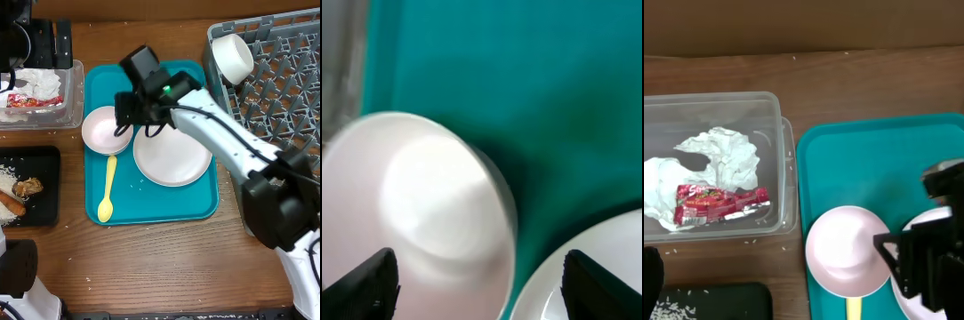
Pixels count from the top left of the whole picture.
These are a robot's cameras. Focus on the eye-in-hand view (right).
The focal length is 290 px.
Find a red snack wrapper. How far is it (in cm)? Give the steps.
Pixel: (719, 203)
Endpoints: (676, 205), (768, 205)
Size in the image = 768 − 676 = 92 px
Actual size ≈ 13.1 cm
Depth = focal length × actual size / size in the image = 290 × 13.1 / 92 = 41.3 cm
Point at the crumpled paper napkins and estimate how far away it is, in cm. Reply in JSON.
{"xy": [725, 152], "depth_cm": 45.6}
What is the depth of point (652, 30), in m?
0.457
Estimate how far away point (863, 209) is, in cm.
41.0
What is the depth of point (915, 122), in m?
0.477
